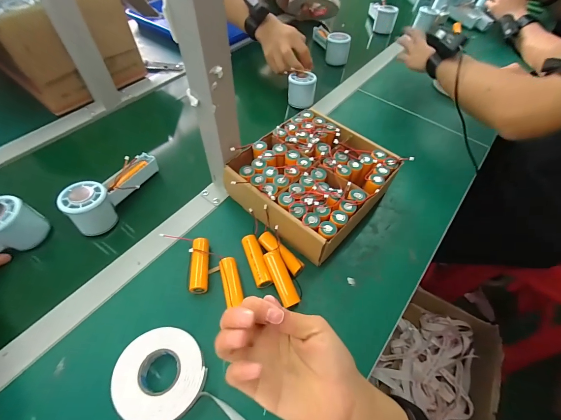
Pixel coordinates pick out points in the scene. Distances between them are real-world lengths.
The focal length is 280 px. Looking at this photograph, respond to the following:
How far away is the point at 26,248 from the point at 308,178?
405 mm

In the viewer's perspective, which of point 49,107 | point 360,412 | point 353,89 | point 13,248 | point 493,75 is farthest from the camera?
point 353,89

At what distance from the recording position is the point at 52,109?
1.772ft

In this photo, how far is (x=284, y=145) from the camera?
16.83 inches

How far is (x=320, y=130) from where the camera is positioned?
449 millimetres

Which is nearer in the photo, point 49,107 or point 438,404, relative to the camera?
point 49,107

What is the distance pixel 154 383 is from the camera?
1.019ft

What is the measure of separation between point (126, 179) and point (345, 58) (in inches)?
23.18

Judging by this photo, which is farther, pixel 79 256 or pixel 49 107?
pixel 49 107

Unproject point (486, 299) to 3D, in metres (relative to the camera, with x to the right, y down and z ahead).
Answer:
(0.813, 0.351, 1.121)

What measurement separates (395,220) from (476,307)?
98.5cm

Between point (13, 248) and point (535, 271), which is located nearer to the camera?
point (13, 248)

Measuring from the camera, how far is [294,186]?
0.386 meters

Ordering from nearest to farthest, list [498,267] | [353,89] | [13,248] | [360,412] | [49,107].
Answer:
[360,412] → [13,248] → [49,107] → [353,89] → [498,267]

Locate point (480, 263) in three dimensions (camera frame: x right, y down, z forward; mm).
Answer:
(531, 143, 757)

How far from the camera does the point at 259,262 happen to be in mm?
375

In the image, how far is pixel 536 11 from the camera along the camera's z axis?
94.4 centimetres

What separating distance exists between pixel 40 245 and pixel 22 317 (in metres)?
0.099

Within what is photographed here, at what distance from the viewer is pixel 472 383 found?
28.36 inches

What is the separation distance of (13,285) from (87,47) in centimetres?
40.9

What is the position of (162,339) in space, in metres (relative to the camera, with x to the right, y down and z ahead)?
(-0.132, 0.144, 0.316)

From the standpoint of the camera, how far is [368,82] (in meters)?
0.730

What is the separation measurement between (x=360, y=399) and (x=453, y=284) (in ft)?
2.588
